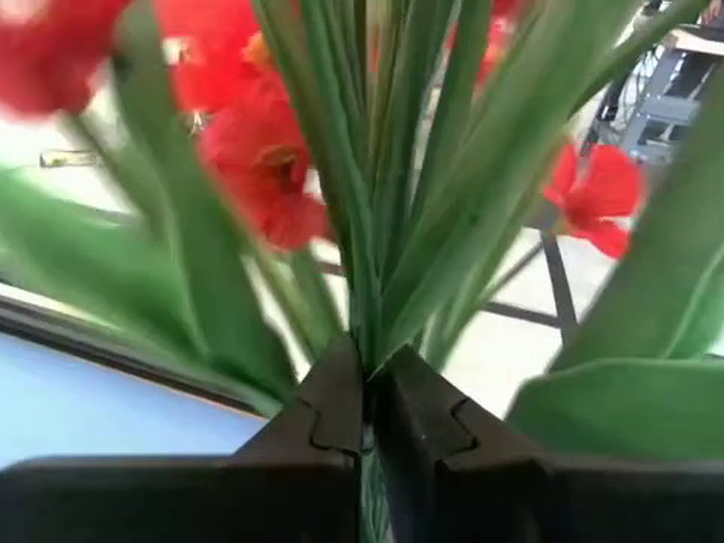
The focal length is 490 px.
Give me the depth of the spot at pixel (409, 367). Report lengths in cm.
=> 8.6 cm
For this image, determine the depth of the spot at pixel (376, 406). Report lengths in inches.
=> 3.5 in
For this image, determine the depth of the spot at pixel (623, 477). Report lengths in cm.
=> 3.5 cm
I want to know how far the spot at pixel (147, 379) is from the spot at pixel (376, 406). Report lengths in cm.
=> 29.4 cm
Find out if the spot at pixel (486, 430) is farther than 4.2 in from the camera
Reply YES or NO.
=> NO
